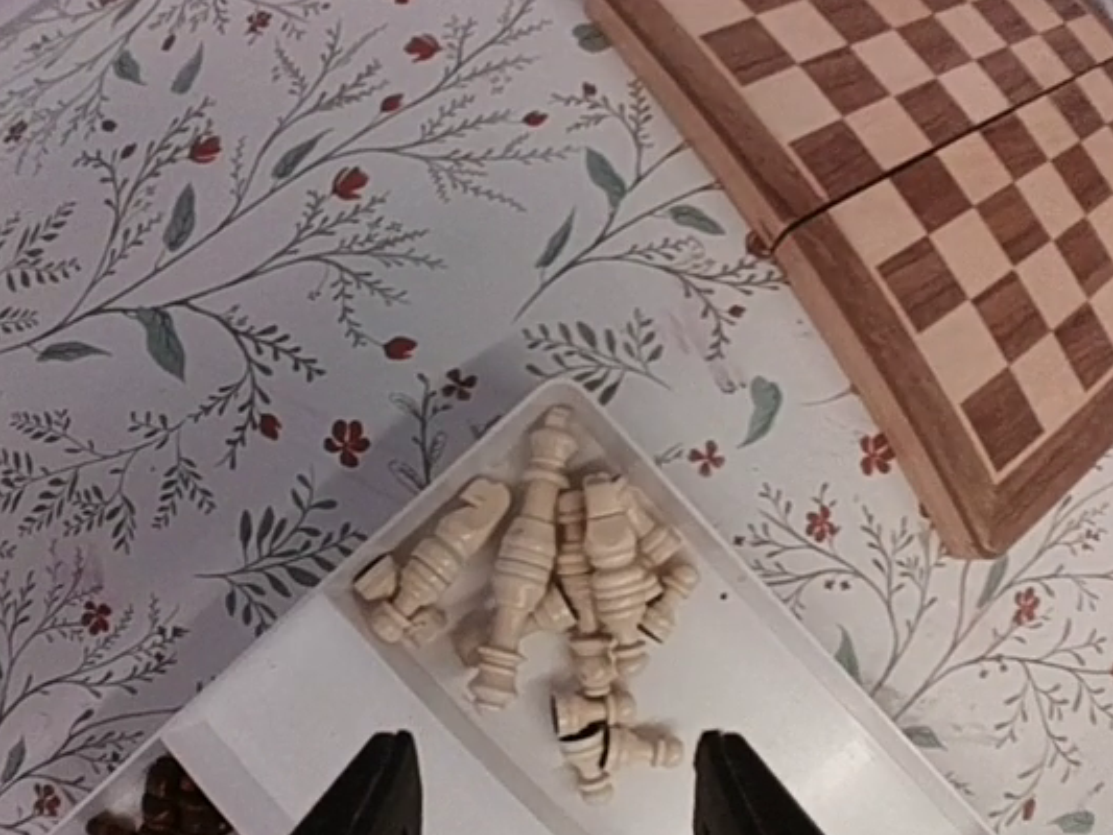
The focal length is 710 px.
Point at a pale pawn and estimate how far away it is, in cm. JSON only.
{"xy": [527, 552], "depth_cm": 22.3}
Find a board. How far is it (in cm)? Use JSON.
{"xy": [986, 201], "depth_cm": 24.9}
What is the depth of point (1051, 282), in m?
0.243
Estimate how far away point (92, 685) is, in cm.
22.6
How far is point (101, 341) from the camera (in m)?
0.254
